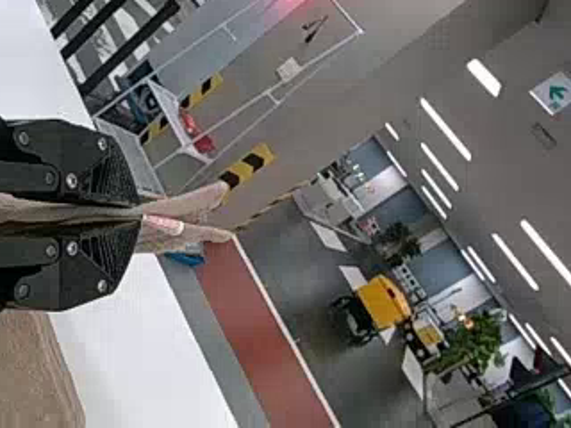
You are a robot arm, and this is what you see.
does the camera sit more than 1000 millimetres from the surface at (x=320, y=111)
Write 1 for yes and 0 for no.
1
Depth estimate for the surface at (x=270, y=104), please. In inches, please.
93.2 inches.
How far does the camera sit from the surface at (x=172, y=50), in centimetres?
268.1 centimetres.
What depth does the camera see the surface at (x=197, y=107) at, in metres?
2.547 metres.
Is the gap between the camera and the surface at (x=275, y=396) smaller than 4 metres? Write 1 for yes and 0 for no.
1
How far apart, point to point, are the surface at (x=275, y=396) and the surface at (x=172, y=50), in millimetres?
2424 millimetres.
